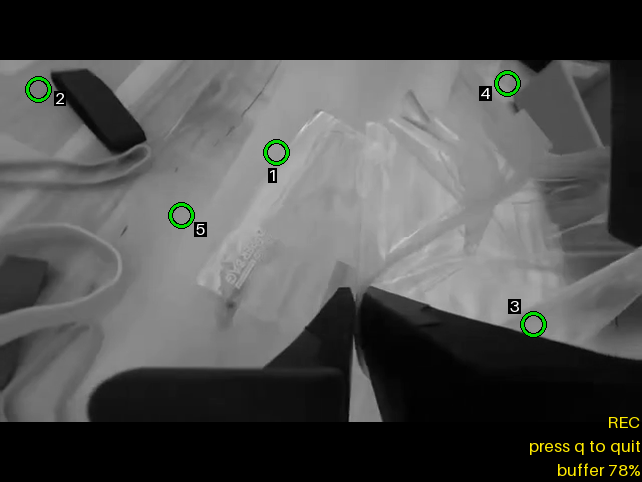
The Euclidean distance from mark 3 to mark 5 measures 27 cm.
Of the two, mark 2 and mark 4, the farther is mark 4.
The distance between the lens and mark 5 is 20 cm.
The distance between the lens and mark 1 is 23 cm.
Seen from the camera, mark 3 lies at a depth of 26 cm.
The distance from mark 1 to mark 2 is 15 cm.
